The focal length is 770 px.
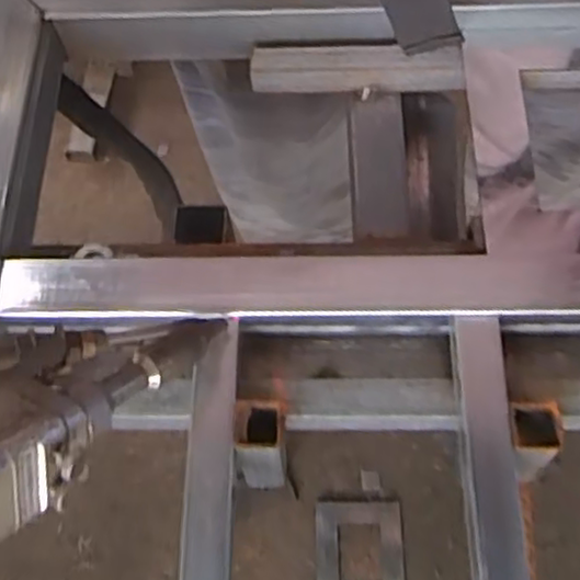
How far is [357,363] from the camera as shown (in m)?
0.384

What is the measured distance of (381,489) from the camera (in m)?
1.067

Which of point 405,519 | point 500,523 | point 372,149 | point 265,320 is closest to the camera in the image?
point 500,523

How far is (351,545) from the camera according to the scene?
3.417ft

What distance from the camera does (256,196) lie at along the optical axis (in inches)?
31.75

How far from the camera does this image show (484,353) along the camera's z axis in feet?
1.137

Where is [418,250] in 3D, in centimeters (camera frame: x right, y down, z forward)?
(6.8, -2.1, 40.4)

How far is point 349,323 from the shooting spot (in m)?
0.366

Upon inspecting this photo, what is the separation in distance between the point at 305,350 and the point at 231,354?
4.3cm

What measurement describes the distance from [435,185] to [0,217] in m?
0.263

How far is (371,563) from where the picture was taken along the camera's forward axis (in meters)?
1.035

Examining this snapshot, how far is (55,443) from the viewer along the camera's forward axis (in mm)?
250

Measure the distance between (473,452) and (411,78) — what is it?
8.42 inches

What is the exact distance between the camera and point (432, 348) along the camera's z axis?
388mm

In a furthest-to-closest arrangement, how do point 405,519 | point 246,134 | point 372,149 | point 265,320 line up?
point 405,519 > point 246,134 > point 372,149 > point 265,320

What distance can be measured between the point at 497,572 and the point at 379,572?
2.515ft

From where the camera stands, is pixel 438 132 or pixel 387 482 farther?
pixel 387 482

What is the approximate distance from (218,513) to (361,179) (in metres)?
0.196

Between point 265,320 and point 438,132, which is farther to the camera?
point 438,132

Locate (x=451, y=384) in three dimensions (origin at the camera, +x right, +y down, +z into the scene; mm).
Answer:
(75, 44, 361)

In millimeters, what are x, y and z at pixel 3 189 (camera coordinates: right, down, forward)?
(-143, -51, 380)

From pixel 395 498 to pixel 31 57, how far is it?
32.12 inches

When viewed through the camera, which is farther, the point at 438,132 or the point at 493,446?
the point at 438,132
